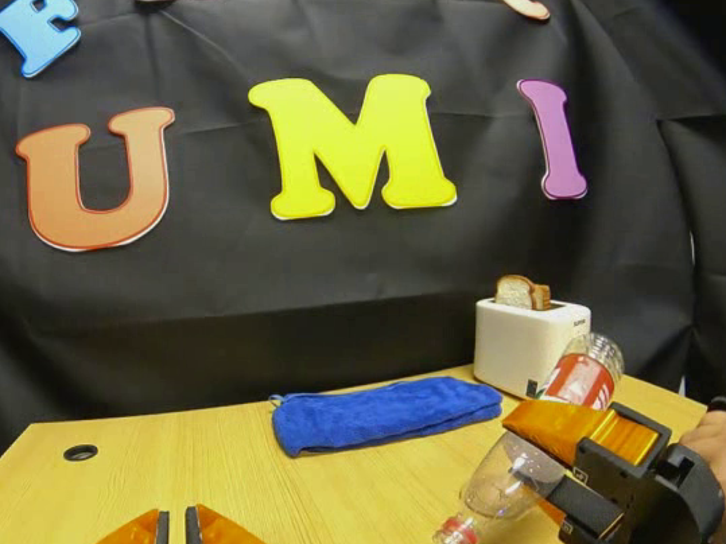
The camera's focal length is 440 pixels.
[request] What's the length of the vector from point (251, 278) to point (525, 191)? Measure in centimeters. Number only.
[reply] 58.4
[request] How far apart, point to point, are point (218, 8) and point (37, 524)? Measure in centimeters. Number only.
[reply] 102.5
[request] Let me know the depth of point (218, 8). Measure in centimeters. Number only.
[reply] 70.7
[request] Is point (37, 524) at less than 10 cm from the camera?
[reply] Nope.
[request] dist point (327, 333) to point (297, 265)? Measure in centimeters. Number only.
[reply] 13.8
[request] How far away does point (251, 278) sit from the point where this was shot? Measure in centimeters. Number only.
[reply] 68.6
